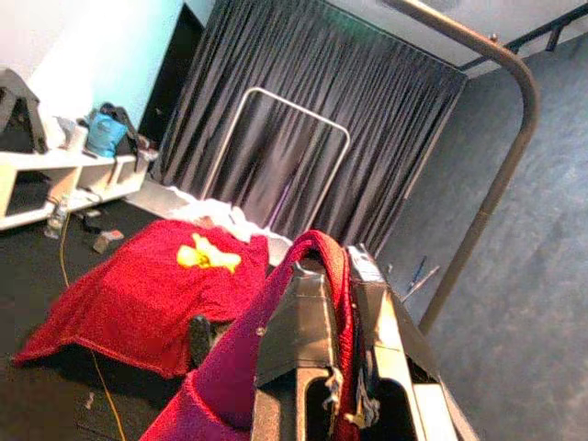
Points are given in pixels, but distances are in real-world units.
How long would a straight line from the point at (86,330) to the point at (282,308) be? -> 132.3 cm
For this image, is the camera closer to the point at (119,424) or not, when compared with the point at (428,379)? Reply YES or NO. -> NO
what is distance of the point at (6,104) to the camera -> 158.1 cm
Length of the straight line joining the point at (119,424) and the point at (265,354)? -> 139.5 cm
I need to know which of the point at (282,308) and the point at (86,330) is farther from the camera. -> The point at (86,330)
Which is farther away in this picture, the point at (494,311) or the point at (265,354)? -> The point at (494,311)
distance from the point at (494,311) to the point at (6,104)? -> 263.1 cm
